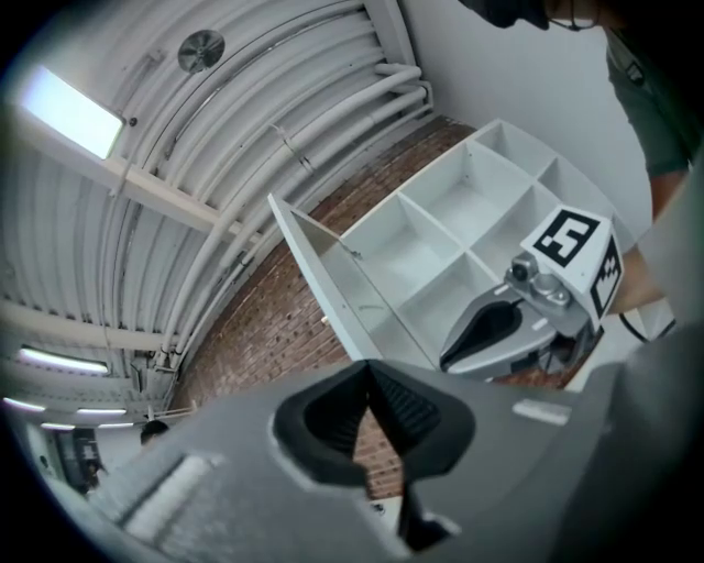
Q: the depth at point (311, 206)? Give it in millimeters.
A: 1129
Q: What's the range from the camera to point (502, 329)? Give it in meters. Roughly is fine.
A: 0.15
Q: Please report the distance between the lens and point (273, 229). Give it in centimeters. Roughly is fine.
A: 108
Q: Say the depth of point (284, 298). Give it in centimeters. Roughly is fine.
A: 105
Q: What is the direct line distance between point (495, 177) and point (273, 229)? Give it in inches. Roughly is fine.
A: 51
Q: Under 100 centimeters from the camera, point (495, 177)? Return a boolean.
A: true
